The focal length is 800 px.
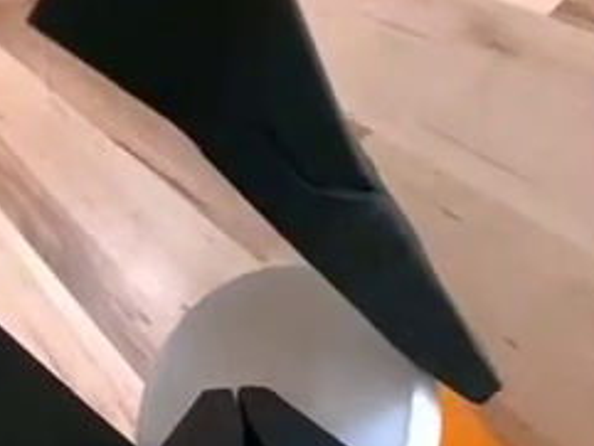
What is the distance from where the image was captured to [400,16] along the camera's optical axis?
7.95 inches

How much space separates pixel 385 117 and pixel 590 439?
83 millimetres

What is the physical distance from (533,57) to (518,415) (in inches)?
3.02

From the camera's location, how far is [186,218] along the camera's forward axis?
203mm

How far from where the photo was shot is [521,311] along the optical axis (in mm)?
159

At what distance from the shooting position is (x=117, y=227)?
0.212 m

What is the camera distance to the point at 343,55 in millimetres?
204

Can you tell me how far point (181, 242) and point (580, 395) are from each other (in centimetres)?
9.8

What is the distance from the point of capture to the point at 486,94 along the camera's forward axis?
182mm

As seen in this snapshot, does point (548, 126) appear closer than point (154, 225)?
Yes

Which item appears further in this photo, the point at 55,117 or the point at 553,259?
the point at 55,117

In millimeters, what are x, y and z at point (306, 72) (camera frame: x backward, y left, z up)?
(-112, -1, 20)

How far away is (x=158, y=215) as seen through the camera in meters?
0.207

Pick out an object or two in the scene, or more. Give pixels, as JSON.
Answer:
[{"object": "cap", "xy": [287, 343]}]

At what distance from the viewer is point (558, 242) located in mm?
162

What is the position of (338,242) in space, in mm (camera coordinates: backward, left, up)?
(-116, -5, -3)

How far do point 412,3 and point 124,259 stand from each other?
9.5 cm

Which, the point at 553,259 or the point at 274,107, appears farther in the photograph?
the point at 553,259
